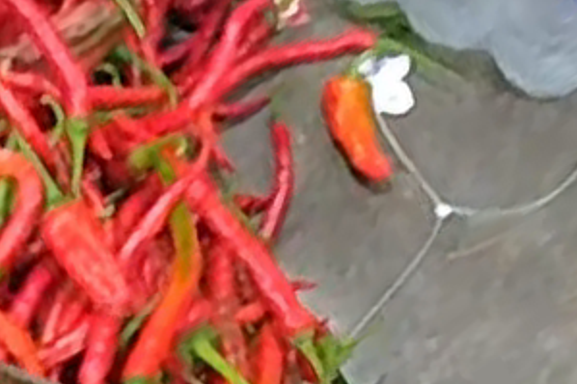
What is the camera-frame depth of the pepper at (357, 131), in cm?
77.7
